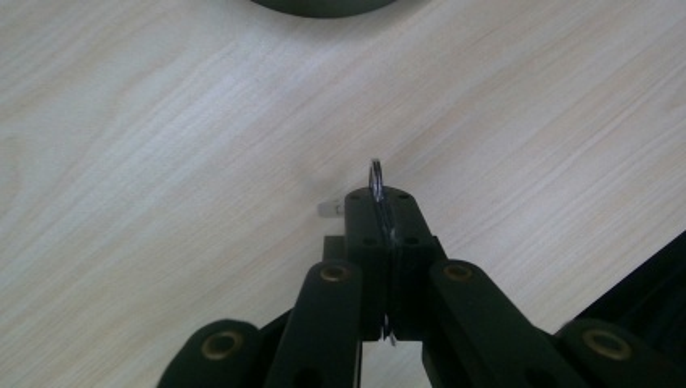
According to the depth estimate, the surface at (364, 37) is sixteen centimetres from the camera.
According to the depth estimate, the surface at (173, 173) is sixteen centimetres from the camera.
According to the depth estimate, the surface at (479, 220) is nineteen centimetres from the camera.
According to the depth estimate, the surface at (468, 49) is seventeen centimetres from the camera.
